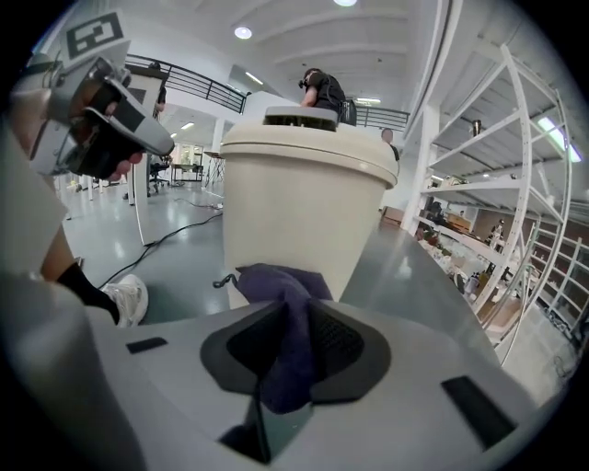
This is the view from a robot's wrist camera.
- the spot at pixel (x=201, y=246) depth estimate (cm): 59.3
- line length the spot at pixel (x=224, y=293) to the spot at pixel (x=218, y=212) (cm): 97.4
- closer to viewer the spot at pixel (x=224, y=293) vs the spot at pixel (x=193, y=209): spot at pixel (x=224, y=293)
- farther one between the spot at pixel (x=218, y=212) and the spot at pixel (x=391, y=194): spot at pixel (x=391, y=194)
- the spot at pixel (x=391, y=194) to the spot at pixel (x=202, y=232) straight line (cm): 589.9
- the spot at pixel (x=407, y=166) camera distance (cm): 406.7
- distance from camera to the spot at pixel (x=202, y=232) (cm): 72.7
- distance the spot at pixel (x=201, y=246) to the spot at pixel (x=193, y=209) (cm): 76.1
